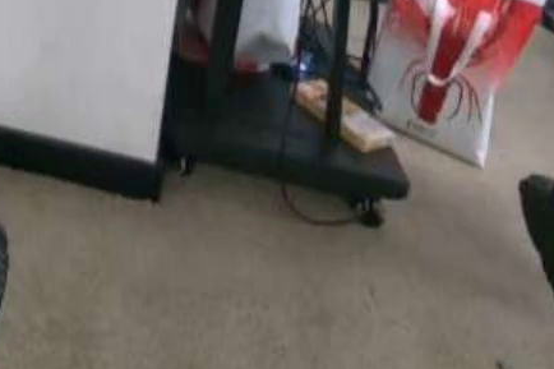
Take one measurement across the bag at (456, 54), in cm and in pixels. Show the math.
Actual size ≈ 24.7 cm
Edge pixels: (383, 27), (504, 73)
Size in pixels = √((504 - 383)² + (73 - 27)²) = 129 px
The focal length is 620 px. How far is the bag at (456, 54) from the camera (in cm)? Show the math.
Distance = focal length × actual size / size in pixels = 620 × 24.7 / 129 = 118.7 cm
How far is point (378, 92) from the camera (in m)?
1.334
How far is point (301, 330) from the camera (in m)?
0.779
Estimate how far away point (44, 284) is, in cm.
73.4
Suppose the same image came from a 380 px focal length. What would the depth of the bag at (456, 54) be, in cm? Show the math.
Distance = focal length × actual size / size in pixels = 380 × 24.7 / 129 = 72.8 cm
